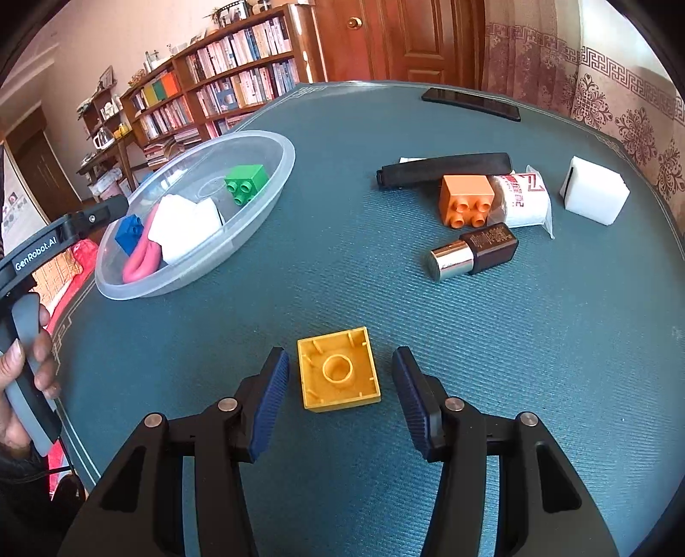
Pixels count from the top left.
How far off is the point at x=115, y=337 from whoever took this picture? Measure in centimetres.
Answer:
roughly 15.9 centimetres
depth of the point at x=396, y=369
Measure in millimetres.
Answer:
roughly 108 millimetres
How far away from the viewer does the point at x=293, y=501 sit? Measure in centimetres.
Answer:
roughly 9.0 centimetres
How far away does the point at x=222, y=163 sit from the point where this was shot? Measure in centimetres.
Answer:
roughly 26.4 centimetres
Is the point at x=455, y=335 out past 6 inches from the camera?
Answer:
no
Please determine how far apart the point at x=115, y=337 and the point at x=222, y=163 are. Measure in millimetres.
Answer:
roughly 220 millimetres
